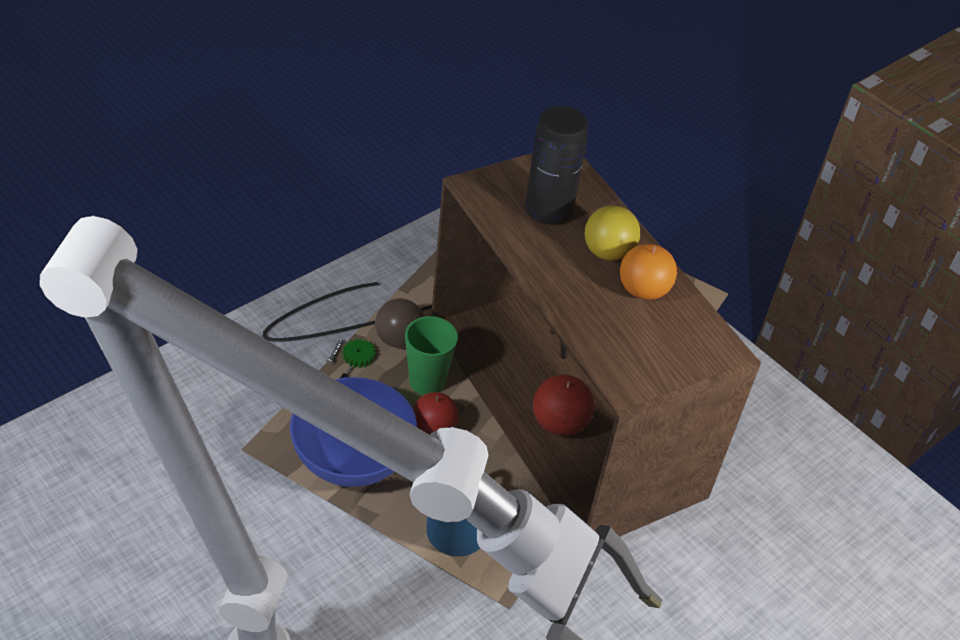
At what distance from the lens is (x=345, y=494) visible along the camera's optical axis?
62.06 inches

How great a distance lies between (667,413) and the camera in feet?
4.587

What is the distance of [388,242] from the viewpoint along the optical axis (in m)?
1.899

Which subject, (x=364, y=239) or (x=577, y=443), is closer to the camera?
(x=577, y=443)

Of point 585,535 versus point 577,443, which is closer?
point 585,535

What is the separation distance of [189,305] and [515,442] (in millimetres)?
731

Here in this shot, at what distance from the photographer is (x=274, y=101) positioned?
353.5cm

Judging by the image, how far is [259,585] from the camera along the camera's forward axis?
50.31 inches

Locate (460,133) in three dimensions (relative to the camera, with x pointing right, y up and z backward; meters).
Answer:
(-0.055, 0.527, -3.510)

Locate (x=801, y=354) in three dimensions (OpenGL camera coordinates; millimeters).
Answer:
(752, -81, -2904)

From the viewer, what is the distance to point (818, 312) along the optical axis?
280.1 centimetres

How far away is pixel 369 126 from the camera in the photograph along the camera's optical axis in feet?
11.469

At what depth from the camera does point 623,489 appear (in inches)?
58.25

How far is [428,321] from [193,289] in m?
1.484

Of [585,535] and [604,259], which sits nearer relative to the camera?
[585,535]

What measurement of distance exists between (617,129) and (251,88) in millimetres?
1059

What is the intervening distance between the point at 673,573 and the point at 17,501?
0.815 metres
